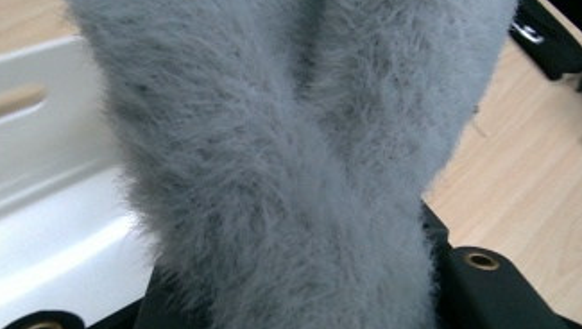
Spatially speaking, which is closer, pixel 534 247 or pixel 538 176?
pixel 534 247

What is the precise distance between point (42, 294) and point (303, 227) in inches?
9.27

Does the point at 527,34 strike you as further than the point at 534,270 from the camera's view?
Yes

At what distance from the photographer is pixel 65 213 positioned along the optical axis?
9.92 inches

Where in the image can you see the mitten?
(291,163)

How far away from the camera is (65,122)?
0.254 metres

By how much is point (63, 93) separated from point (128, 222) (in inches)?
3.65

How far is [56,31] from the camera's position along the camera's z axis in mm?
312

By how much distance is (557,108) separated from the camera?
46.6 cm

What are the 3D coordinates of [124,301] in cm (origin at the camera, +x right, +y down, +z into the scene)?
(-10.6, 8.7, 24.0)

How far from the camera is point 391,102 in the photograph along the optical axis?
73 millimetres

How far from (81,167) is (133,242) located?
6.6 centimetres

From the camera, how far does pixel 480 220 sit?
1.162 feet

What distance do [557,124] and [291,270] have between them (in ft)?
1.633

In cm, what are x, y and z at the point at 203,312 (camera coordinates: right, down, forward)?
(-1.5, 2.4, 6.3)

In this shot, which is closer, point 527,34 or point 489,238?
point 489,238

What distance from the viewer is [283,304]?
2.40 inches

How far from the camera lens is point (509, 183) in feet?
1.265
